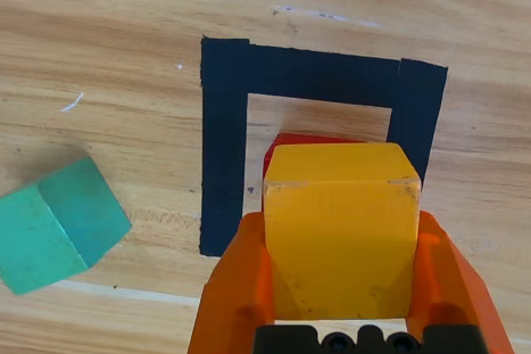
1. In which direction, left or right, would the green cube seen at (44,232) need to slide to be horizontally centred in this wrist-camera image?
Right
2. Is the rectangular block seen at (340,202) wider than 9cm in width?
No
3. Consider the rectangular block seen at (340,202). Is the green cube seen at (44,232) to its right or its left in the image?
Left
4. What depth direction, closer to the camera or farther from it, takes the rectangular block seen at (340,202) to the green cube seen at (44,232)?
Farther
